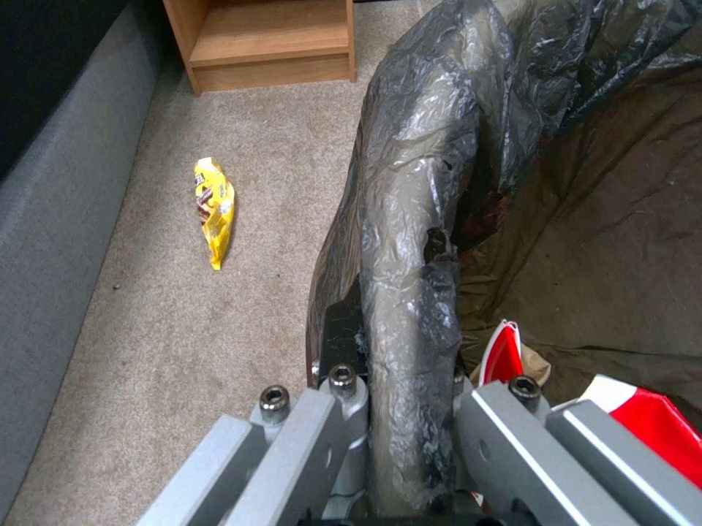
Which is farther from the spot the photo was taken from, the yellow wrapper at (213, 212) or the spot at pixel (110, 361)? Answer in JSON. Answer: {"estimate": "yellow wrapper at (213, 212)"}
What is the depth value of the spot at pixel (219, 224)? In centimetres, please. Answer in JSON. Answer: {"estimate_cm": 62.3}
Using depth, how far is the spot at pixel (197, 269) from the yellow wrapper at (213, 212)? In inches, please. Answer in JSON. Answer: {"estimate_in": 3.2}
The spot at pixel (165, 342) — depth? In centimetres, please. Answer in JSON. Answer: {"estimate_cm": 55.5}
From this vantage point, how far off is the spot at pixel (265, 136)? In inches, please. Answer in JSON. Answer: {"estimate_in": 30.7}
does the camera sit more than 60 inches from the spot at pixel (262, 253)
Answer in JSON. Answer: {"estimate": false}
